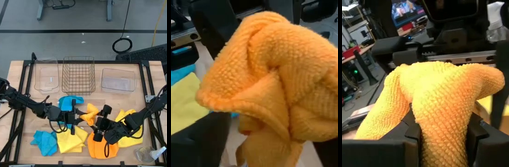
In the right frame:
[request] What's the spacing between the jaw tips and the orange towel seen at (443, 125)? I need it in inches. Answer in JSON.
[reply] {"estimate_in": 1.4}
